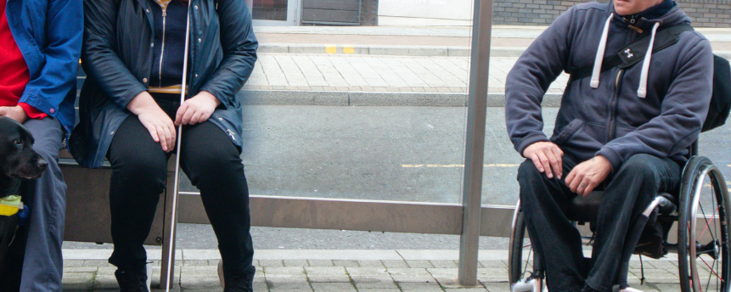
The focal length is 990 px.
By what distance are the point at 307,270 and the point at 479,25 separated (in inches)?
54.0

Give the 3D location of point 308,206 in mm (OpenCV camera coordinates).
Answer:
(-254, 269, 4404)

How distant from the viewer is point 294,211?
4396 millimetres

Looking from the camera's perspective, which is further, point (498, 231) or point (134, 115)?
point (498, 231)

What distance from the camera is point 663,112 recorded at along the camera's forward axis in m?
3.58

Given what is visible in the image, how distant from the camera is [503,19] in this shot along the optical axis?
14.7 feet

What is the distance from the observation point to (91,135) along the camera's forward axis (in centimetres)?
382

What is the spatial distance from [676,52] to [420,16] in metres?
1.27

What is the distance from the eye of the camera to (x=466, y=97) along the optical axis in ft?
15.2

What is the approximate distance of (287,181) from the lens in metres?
4.59

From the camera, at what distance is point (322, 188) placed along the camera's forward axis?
459 cm

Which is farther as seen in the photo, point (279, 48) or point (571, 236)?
point (279, 48)

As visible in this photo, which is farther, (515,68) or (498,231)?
(498,231)

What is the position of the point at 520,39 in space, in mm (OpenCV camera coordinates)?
(697, -481, 4522)

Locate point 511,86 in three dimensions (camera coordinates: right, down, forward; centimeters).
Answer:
(54, -23, 376)

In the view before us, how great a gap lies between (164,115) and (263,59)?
2.66 feet

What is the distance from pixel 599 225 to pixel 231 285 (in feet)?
4.67

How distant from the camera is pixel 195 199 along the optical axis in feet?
13.8

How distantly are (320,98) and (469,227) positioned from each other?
902mm

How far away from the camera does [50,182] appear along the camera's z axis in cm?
352

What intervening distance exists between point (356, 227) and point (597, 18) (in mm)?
1397
